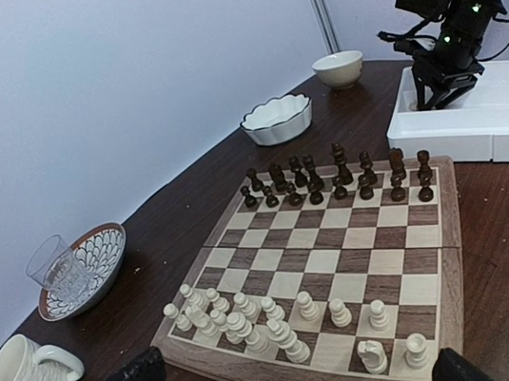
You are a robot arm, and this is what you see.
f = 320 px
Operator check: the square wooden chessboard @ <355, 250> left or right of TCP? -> To reach the square wooden chessboard, the hand has to go right.
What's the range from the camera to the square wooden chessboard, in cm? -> The camera is separated from the square wooden chessboard by 29.7cm.
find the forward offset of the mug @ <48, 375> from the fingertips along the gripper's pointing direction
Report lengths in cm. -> The mug @ <48, 375> lies ahead of the gripper tips, along the gripper axis, by 8.6cm.
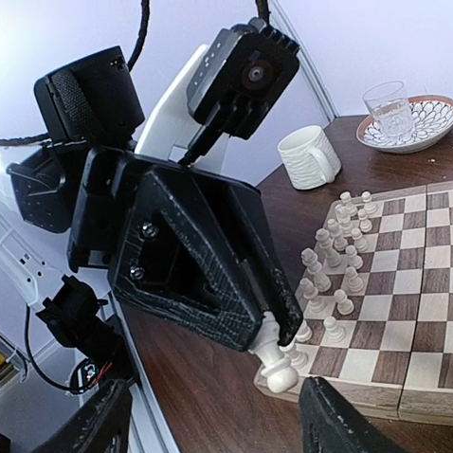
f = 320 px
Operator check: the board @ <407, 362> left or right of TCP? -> To reach the board, the hand has to go right.
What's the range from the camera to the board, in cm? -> The camera is separated from the board by 20.9cm.
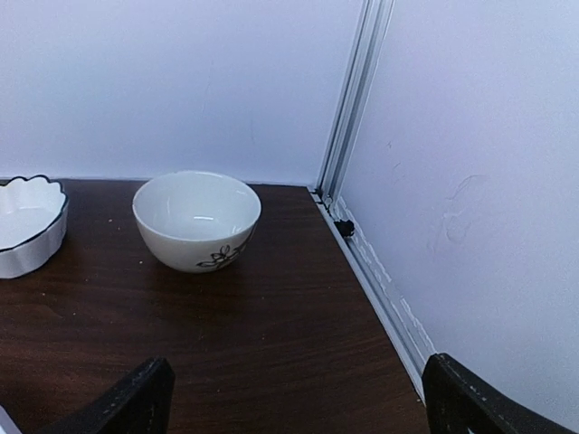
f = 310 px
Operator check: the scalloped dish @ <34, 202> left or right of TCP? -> To reach the scalloped dish, the hand has to go left.
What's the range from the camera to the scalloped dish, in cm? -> The camera is separated from the scalloped dish by 26.4cm.
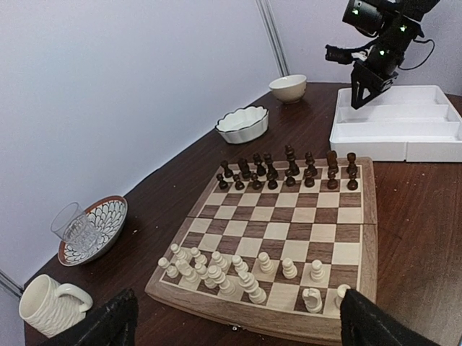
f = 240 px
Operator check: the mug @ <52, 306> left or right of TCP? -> To reach the mug @ <52, 306>, the hand has to go left.
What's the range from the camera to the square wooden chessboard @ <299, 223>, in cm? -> The camera is separated from the square wooden chessboard by 30.7cm.
